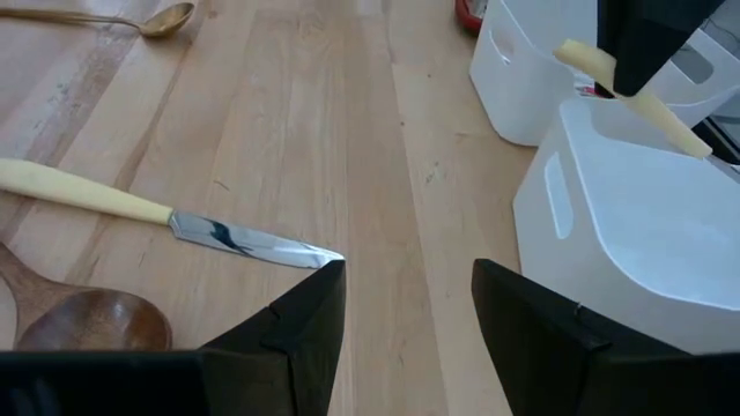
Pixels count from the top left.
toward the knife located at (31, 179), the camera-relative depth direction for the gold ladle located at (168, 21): closer
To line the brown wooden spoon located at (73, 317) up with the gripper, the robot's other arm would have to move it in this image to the right.
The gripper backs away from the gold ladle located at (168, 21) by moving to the right.
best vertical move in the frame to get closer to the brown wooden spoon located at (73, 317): down
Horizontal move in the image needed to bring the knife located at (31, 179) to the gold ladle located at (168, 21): right.
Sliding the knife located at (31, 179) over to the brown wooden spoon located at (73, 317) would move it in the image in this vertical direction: down.
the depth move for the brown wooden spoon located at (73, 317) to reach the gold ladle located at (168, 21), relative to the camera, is farther
